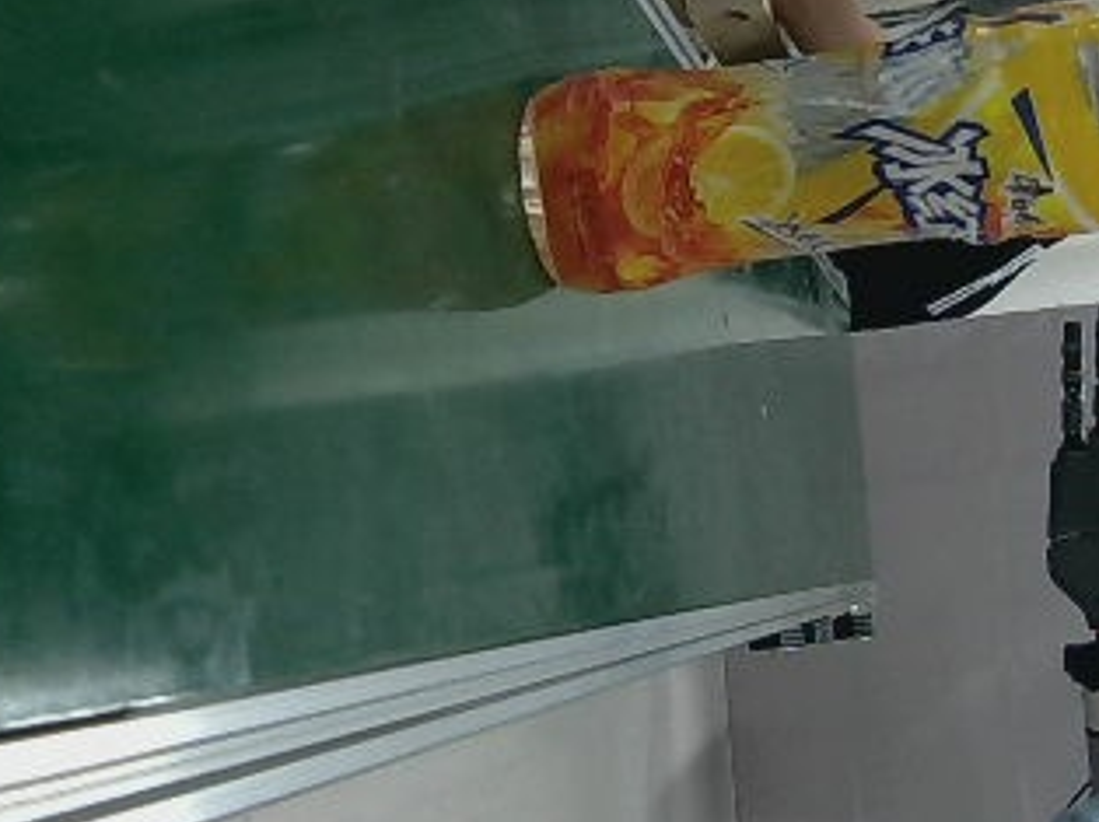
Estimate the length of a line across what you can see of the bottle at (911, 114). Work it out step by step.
Physical span ≈ 5.9 cm
Opposite edges: (902, 38), (927, 236)
Apparent span = √((927 - 902)² + (236 - 38)²) = 200 px
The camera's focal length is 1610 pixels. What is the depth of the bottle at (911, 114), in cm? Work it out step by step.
Distance = focal length · physical span / apparent span = 1610 · 5.9 / 200 = 47.5 cm
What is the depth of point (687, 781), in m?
1.515
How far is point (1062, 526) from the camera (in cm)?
133.8
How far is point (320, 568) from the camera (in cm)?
29.5
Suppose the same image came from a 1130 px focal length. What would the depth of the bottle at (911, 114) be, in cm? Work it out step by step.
Distance = focal length · physical span / apparent span = 1130 · 5.9 / 200 = 33.3 cm
